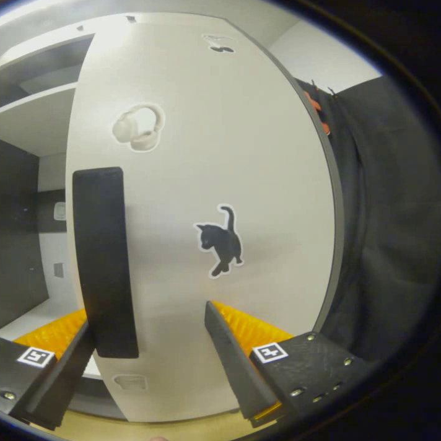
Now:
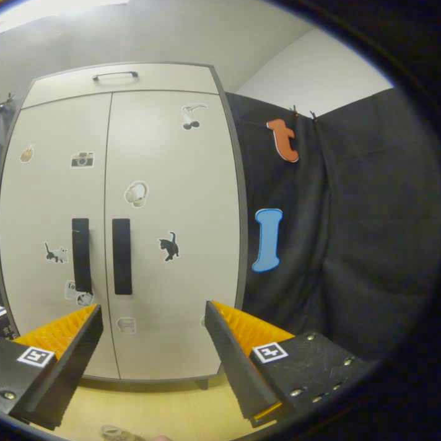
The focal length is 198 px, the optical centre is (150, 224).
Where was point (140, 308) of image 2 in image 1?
[158, 364]
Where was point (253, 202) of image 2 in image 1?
hidden
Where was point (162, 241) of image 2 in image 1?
[206, 227]
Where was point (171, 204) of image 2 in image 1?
[218, 146]
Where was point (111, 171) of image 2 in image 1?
[88, 95]
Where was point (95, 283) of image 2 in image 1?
hidden
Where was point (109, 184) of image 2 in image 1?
[82, 114]
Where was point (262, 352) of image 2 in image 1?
on the gripper
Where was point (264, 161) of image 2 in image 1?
hidden
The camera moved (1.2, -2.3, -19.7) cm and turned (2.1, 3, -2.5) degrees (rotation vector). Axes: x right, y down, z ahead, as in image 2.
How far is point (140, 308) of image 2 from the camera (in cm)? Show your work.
Same point in image 1: (158, 364)
Lens distortion: too large to triangulate
Depth ≈ 33.1 cm
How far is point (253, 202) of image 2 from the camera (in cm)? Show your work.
Same point in image 1: hidden, so can't triangulate
Depth ≈ 71.4 cm
